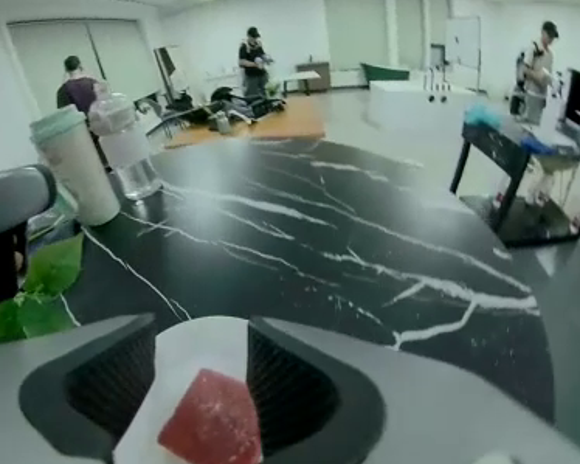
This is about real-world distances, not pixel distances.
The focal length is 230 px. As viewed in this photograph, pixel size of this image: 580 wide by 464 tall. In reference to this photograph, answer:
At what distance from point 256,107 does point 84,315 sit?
5.606 feet

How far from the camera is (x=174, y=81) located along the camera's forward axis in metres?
4.487

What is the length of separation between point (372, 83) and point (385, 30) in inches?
123.98

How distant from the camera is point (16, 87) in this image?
121.3cm

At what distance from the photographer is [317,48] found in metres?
5.018

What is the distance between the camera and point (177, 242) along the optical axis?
278 mm

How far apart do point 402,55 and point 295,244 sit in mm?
7320

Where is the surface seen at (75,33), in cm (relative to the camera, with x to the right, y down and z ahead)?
(-330.3, -339.3, 194.4)

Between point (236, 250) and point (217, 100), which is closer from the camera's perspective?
point (236, 250)

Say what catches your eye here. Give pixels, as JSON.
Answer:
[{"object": "meat", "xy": [213, 427]}]

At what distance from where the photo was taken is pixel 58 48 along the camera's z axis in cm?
173.0

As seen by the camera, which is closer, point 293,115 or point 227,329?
point 227,329

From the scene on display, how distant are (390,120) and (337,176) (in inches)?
142.71

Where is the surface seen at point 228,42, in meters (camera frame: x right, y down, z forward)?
(-1.202, -4.741, 4.667)

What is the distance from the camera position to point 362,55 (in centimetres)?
521.5

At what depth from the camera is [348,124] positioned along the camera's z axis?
369.9cm

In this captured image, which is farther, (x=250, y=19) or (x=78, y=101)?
(x=250, y=19)

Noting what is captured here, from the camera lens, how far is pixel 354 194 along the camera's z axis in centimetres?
35.0
